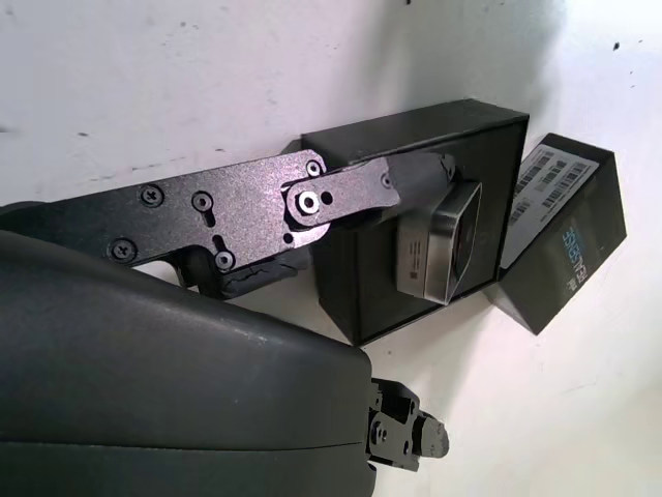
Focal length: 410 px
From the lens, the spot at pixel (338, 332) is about 23 centimeters away.
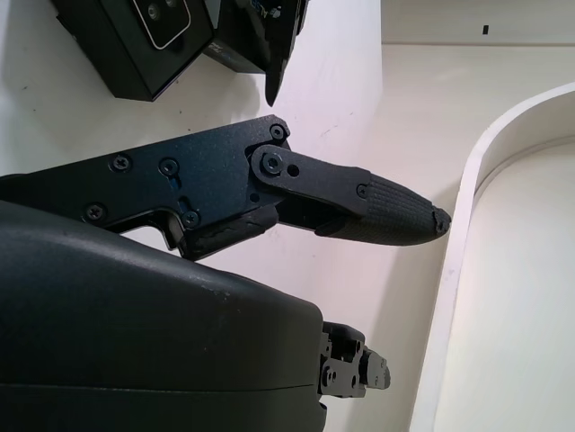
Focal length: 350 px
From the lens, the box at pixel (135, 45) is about 21 centimeters away.
